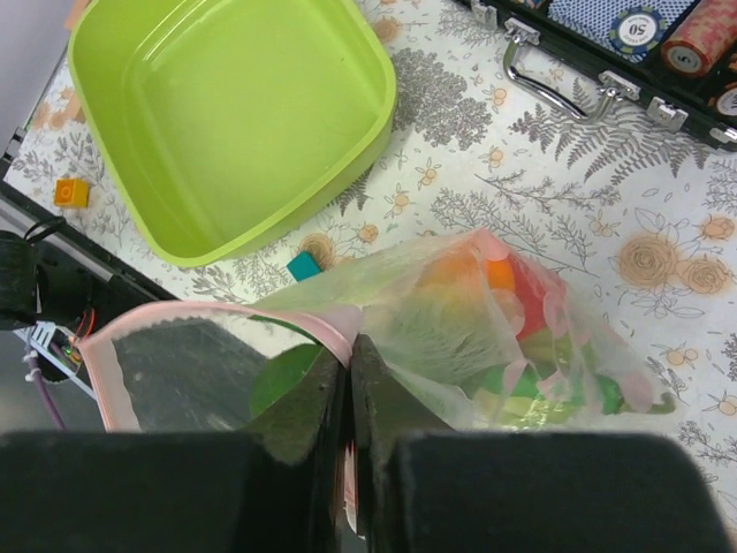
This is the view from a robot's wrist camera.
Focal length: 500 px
depth from camera for the surface at <656, 401>
Give it in mm. Roughly is fine. ~385 millimetres
how far away is the surface at <213, 48> from the camera in this shot
Give it in mm. Roughly is fine. ~573 millimetres
Is the surface at <387, 136> less than 1100 millimetres from the camera? yes
For this image, is the camera closer to the surface at <37, 274> or not, when compared with the surface at <662, 380>? no
What's the range from the camera to the surface at <682, 199> in mm? Roughly is fine. ~405 millimetres
If I'm looking through this camera, how far away is the surface at <656, 75> in mm? Roughly is fine. ~402 millimetres
